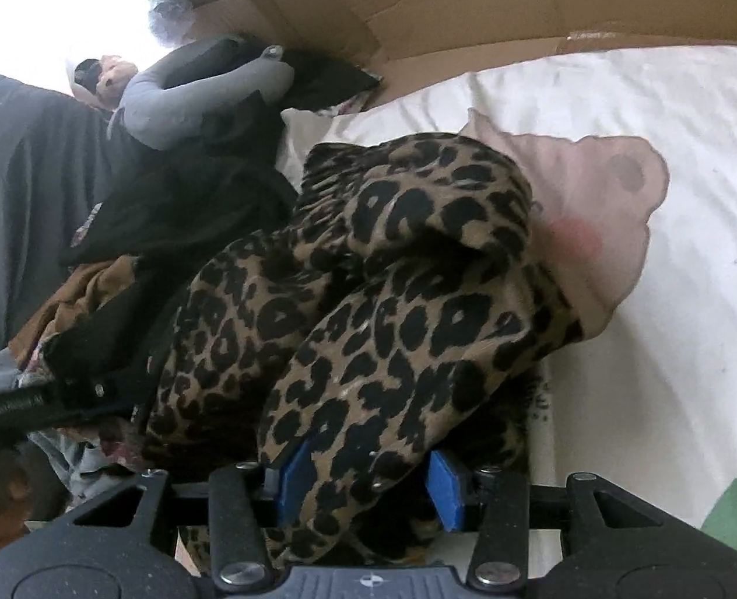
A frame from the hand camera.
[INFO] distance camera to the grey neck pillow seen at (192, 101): 0.520 metres
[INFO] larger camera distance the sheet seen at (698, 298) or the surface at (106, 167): The surface at (106, 167)
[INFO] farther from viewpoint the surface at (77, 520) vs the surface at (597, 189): The surface at (597, 189)
